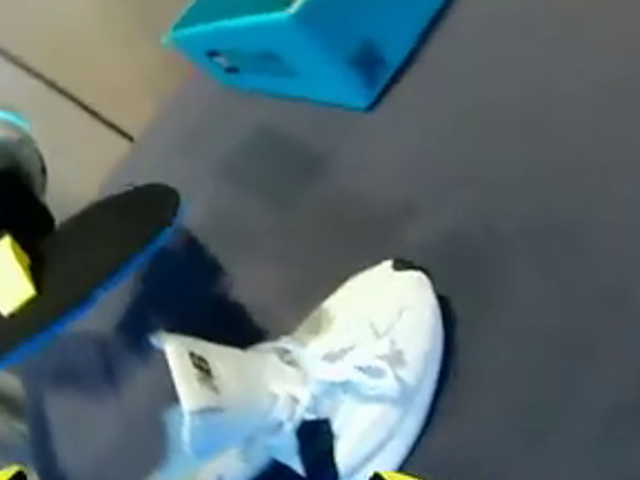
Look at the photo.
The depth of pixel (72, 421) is 0.529 m.
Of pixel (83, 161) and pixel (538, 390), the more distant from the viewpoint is pixel (83, 161).
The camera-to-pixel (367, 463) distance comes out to 0.274 m.
